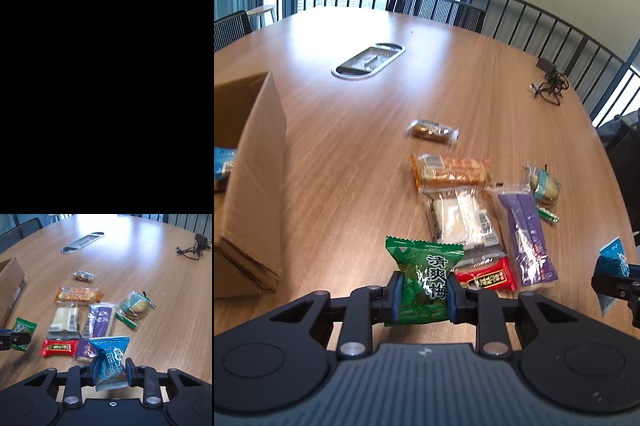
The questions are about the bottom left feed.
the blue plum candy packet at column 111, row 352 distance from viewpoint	133 millimeters.
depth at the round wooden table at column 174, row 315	284 millimeters.
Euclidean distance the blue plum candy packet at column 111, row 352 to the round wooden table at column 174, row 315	215 millimeters.
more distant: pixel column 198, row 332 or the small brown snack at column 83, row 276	The small brown snack at column 83, row 276.
